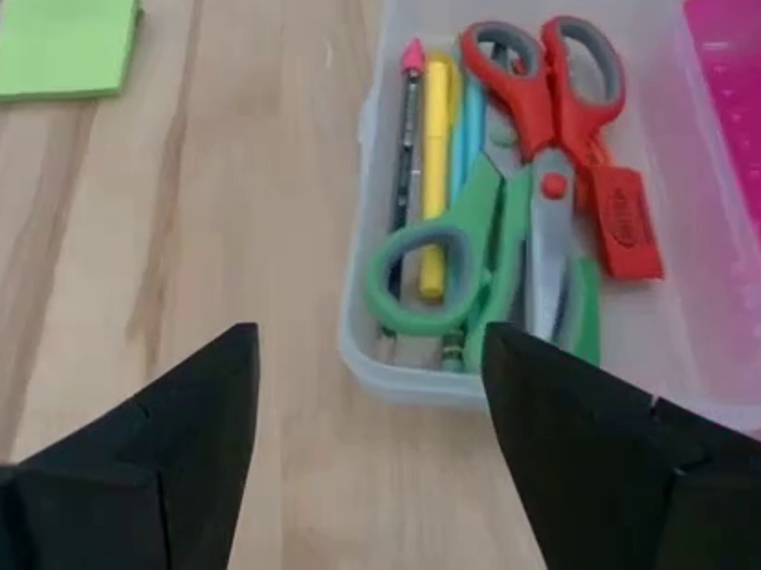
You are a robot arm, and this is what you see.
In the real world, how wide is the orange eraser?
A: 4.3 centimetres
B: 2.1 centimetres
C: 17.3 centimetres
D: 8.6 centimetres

B: 2.1 centimetres

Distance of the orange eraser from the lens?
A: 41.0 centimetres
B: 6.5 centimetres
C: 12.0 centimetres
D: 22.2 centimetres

D: 22.2 centimetres

